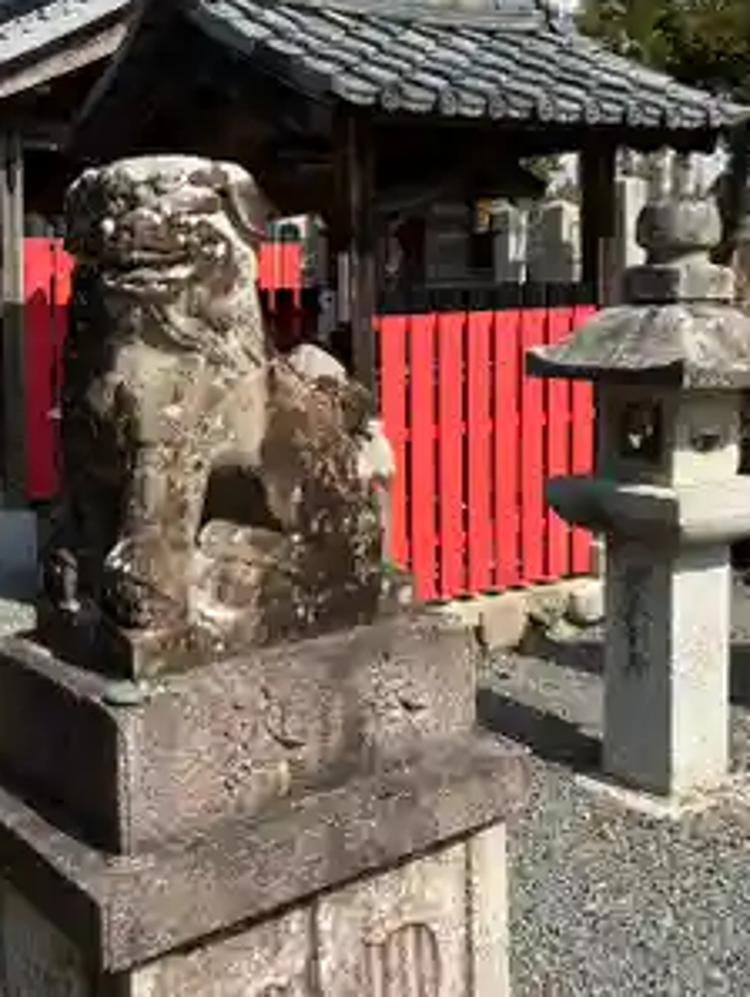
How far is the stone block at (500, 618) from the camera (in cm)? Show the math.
Endpoints: (503, 593), (503, 651)
Physical size ≈ 31.2 cm
Apparent size = 651 - 593 = 58 px
Focal length ≈ 1290 px
Depth = focal length * physical size / apparent size = 1290 * 31.2 / 58 = 693.9 cm
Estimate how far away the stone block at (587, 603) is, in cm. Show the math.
Endpoints: (585, 579), (585, 628)
Physical size ≈ 27.9 cm
Apparent size = 628 - 579 = 49 px
Depth = focal length * physical size / apparent size = 1290 * 27.9 / 49 = 734.5 cm
